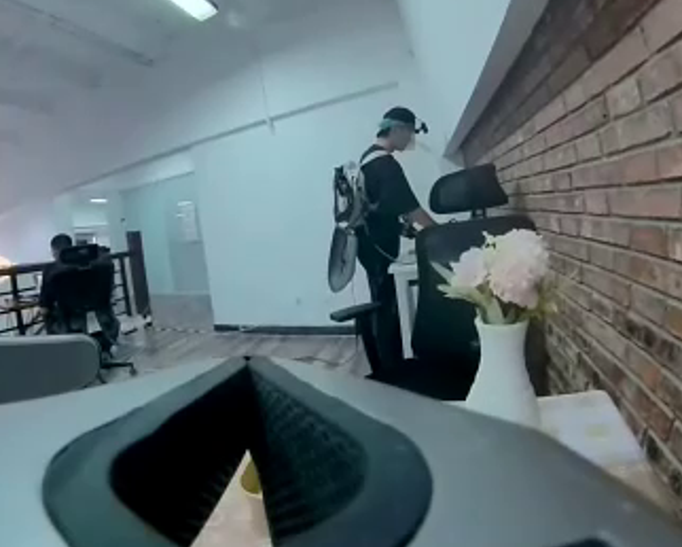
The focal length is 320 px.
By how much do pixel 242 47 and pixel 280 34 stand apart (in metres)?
0.460

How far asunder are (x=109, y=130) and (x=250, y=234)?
8.941 feet

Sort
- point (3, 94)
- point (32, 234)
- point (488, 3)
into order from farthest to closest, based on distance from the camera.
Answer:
point (32, 234) > point (3, 94) > point (488, 3)

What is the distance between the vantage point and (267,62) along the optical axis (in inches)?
106.44

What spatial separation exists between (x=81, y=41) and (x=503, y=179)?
4.285m

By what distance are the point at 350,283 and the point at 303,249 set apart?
0.541m

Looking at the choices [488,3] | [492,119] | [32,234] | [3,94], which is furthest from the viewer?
[32,234]

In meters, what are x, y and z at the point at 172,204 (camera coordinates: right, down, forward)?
(-2.240, -0.876, 3.810)

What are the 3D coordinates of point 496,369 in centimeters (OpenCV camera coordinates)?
(17.5, 11.0, 36.5)

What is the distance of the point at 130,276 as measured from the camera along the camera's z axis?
361.4 cm

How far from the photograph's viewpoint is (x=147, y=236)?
13.165 ft

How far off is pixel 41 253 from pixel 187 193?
3.368 metres

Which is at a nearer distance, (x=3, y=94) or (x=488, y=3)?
(x=488, y=3)

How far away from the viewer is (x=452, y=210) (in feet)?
4.608

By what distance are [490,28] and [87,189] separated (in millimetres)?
5328

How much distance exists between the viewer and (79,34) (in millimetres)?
1973

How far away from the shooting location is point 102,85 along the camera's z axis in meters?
3.185

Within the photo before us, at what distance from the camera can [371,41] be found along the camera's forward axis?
8.077 ft

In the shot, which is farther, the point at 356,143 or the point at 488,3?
the point at 356,143

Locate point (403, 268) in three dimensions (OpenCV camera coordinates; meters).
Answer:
(0.354, -0.026, 1.880)

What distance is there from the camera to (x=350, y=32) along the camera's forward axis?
247.2 centimetres

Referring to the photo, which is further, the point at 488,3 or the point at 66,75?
the point at 66,75

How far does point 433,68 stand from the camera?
166.5 centimetres
